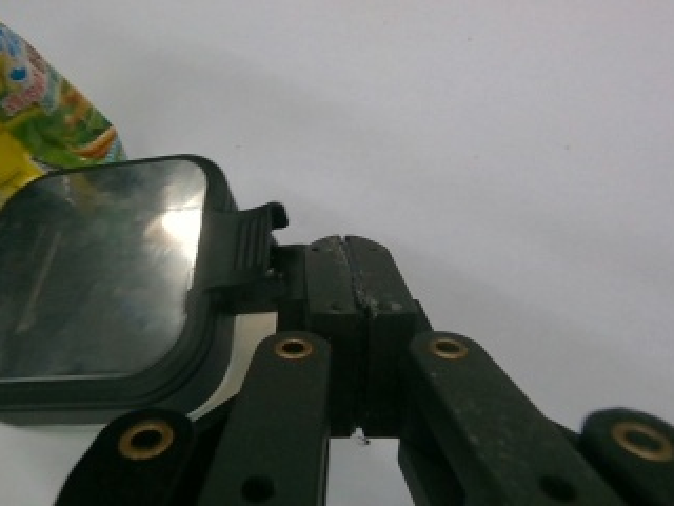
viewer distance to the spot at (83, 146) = 221mm.
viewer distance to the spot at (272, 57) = 302mm.
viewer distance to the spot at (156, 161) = 132mm.
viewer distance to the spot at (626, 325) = 167mm.
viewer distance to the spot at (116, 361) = 97mm.
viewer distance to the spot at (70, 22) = 385mm.
